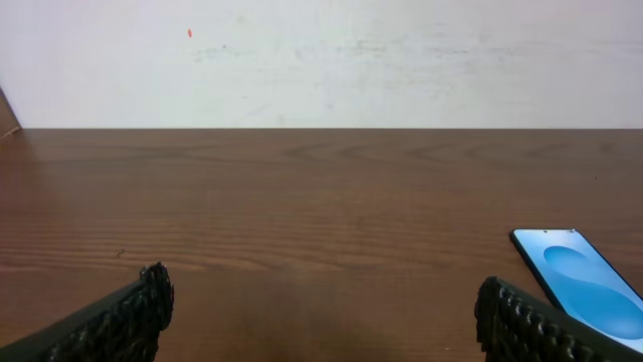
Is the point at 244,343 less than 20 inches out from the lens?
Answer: Yes
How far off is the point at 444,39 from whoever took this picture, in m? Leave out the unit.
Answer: 0.537
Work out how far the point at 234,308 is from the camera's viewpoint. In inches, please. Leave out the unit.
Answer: 11.2
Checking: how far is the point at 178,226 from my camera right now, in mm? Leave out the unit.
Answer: 377
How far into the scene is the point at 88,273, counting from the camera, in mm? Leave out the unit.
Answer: 317
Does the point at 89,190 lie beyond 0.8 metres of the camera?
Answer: No
